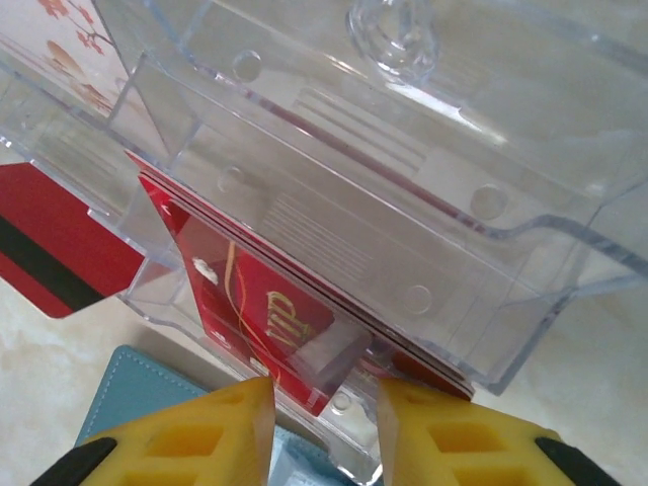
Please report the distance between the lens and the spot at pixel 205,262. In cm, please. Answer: 10.0 centimeters
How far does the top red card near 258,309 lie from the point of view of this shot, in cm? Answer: 10.0 centimeters
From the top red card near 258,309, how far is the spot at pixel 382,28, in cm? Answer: 12.2 centimeters
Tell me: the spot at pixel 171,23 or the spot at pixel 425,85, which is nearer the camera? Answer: the spot at pixel 425,85
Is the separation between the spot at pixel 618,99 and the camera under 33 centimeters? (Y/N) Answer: Y
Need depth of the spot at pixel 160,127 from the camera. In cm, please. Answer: 17.2 centimeters
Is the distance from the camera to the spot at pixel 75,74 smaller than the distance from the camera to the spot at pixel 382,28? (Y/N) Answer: Y
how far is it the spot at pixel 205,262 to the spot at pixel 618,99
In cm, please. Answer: 14.9 centimeters
